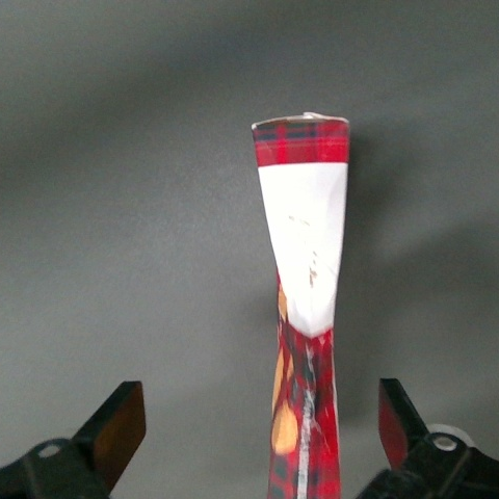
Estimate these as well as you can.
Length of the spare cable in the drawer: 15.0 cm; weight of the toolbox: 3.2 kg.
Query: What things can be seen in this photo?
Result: A long, narrow red plaid package with a white panel, two dark gripper fingers, and a plain grey surface are in view.
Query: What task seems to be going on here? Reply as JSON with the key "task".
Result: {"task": "reaching toward a plaid package, perhaps to pick it up"}
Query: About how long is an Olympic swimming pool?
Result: 50 metres
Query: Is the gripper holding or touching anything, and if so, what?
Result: Nothing that can be seen
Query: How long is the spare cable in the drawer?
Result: The spare cable in the drawer is 15.0 cm long.
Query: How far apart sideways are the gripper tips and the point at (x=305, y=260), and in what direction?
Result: Right by 2.0 cm.
